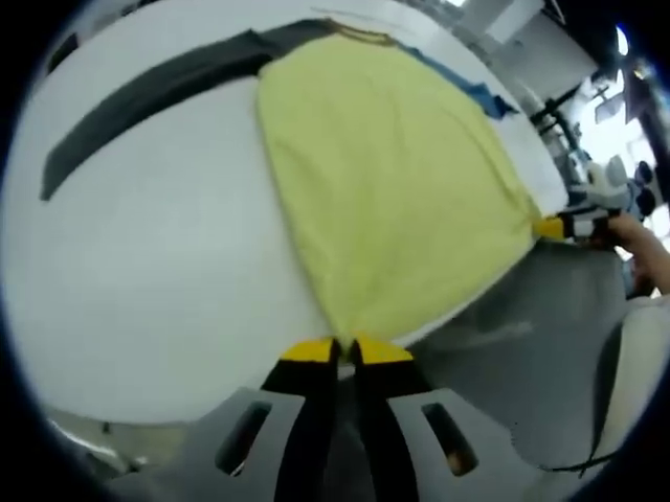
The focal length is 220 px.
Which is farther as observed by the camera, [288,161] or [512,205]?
[512,205]

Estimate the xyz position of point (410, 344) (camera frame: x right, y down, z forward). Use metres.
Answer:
(0.048, 0.073, 0.144)

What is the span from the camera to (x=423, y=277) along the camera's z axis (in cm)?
15.6

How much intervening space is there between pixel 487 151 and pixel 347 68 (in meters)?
0.22

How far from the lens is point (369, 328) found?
13.5 cm

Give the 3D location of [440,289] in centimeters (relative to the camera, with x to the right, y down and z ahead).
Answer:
(7.5, 3.5, 16.0)

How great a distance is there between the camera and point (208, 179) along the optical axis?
0.415ft

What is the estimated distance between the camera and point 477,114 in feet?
0.90

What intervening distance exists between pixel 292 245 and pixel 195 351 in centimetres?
9.2

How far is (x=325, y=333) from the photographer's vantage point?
0.13 meters

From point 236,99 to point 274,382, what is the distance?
208 millimetres

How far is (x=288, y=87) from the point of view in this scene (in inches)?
6.43

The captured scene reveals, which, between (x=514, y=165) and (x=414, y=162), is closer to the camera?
(x=414, y=162)

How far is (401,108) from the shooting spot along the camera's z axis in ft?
0.67

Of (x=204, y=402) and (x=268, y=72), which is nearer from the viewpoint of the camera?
(x=204, y=402)

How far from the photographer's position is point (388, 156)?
176mm

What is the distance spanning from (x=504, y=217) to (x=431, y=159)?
0.12m

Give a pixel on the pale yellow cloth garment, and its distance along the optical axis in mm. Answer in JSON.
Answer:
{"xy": [386, 178], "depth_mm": 168}
